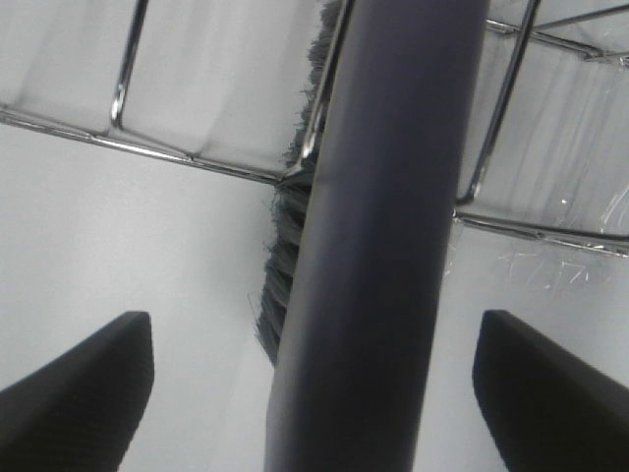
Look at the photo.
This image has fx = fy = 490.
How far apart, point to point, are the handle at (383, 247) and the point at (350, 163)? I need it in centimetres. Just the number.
1.8

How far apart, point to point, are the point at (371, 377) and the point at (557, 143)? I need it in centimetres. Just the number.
16.6

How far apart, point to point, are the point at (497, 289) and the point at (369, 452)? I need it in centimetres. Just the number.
14.8

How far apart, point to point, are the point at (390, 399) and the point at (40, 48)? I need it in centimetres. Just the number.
18.8

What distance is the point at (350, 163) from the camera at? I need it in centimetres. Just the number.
9.7

